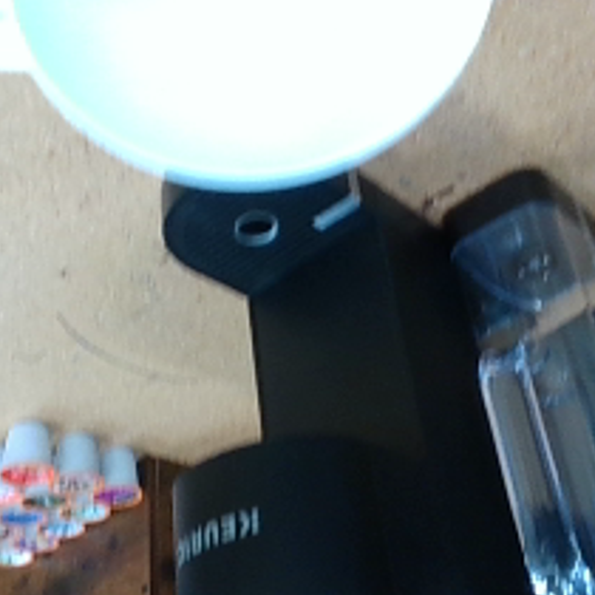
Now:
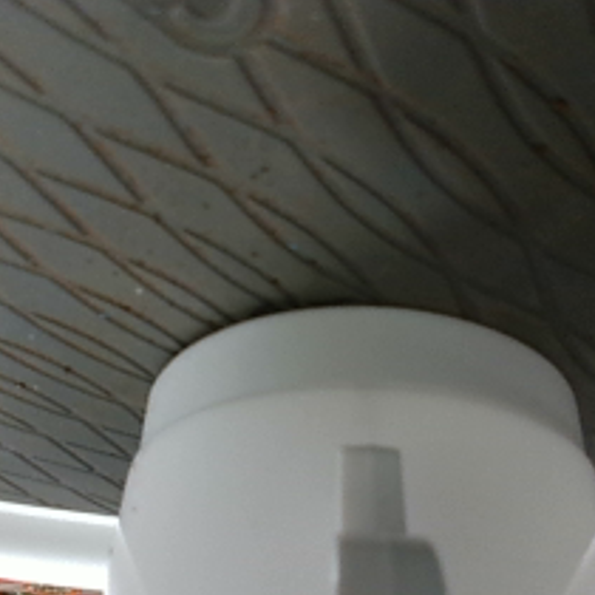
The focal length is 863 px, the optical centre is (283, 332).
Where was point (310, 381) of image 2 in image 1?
out of view
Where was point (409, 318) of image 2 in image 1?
out of view
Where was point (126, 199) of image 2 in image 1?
out of view
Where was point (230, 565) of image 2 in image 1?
out of view
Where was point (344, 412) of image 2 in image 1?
out of view
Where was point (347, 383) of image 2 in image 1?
out of view
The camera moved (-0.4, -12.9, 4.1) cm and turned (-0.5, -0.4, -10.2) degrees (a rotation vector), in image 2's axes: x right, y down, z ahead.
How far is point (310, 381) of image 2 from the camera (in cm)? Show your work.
Same point in image 1: out of view, so can't triangulate
Depth: about 10.7 cm
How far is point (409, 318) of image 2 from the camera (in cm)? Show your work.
Same point in image 1: out of view, so can't triangulate
Depth: about 10.8 cm
